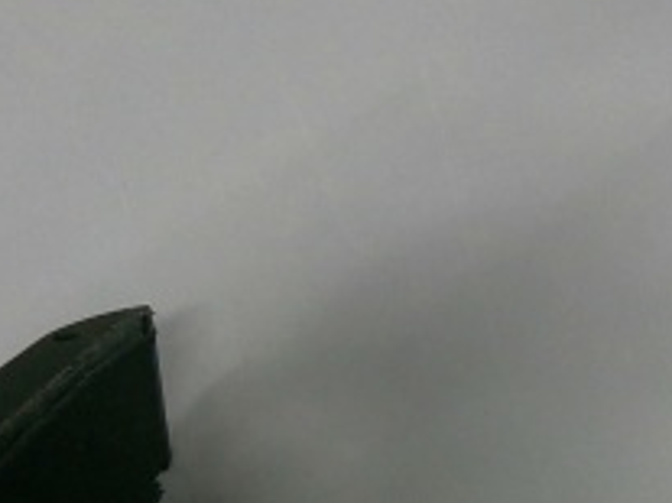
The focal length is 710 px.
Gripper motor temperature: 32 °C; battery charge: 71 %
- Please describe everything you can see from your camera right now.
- I see a plain, pale grey surface filling most of the view, with a soft, darker shadow across the lower right. A dark, angular part, probably one of my gripper's fingers, pokes in at the bottom left corner. No separate objects stand out on the surface.
- does the spot at (115, 426) sit closer to the lens than the spot at (313, 300) does
(yes/no)
- yes
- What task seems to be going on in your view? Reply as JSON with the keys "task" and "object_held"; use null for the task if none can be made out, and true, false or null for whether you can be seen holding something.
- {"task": null, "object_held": null}
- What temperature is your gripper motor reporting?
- My gripper motor is reporting 32 °C.
- Given 3 inches, is the spot at (488, 173) nearer the camera than that? (yes/no)
- no
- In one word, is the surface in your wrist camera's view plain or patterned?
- Plain
